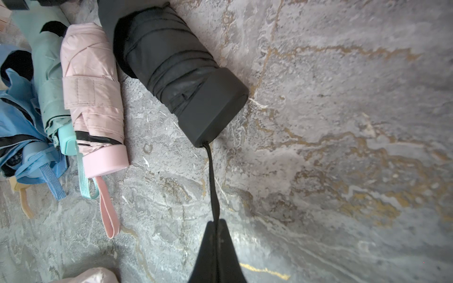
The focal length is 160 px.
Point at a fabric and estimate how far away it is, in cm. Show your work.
Pixel: (93, 102)
Edge pixels: (82, 24), (99, 148)
Size in the image = √((99 - 82)² + (148 - 24)²) = 125 px
Physical size ≈ 13.2 cm
Distance = focal length · physical size / size in the image = 160 · 13.2 / 125 = 16.9 cm
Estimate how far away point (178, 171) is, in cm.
15.1
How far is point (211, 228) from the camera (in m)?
0.085
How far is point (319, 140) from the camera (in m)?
0.100
